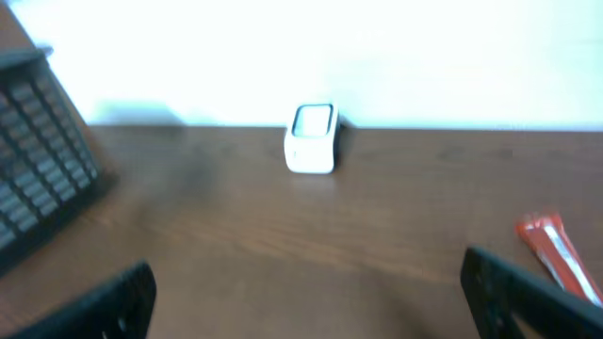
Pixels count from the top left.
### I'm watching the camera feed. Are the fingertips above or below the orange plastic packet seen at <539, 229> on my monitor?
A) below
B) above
A)

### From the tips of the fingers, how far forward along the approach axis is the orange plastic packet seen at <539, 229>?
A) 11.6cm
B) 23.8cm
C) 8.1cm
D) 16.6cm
B)

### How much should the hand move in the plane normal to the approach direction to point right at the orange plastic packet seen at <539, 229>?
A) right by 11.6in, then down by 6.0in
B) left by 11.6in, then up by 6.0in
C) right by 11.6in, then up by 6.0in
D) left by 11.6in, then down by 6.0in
A)

